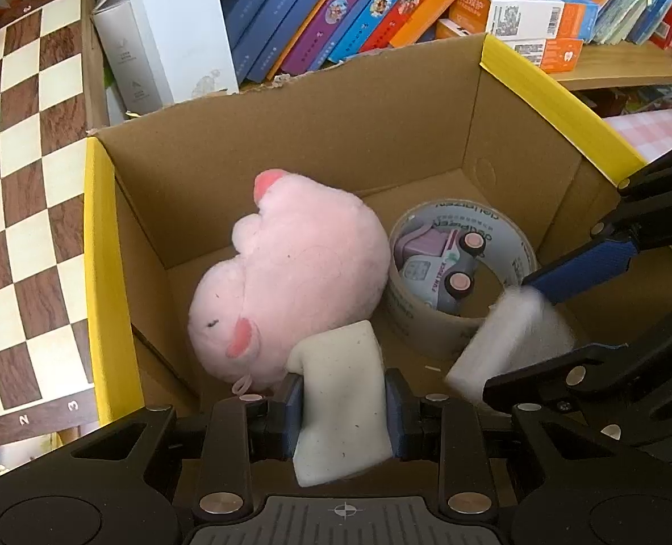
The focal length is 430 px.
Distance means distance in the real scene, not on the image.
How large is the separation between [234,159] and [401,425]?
0.174m

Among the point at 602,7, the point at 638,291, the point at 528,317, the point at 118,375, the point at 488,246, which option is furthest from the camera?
the point at 602,7

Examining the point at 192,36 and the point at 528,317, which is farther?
the point at 192,36

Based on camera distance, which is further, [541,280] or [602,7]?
[602,7]

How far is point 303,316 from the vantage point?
0.575 ft

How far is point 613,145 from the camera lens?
0.165 meters

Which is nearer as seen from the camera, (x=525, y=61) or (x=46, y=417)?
(x=46, y=417)

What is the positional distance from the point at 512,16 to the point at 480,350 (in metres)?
0.278

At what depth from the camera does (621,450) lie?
6.4 centimetres

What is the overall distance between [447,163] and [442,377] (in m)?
0.161

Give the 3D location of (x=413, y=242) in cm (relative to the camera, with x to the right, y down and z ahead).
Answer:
(4.3, -1.7, 23.0)

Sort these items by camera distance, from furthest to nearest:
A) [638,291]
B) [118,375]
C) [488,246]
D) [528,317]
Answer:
[488,246] → [638,291] → [528,317] → [118,375]

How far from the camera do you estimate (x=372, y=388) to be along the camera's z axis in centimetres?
13.6

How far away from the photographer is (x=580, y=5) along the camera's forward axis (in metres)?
0.282

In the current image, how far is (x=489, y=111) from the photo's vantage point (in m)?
0.248

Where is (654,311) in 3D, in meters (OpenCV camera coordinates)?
(0.164, 0.020, 0.173)

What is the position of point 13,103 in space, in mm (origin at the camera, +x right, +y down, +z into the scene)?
(-193, -101, 184)

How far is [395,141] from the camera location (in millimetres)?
262

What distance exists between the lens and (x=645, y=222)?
0.128 meters

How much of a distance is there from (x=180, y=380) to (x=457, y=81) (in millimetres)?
233

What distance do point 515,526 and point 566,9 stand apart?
15.67 inches

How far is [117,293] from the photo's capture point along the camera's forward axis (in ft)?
0.465

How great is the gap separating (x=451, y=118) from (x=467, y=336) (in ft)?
0.488
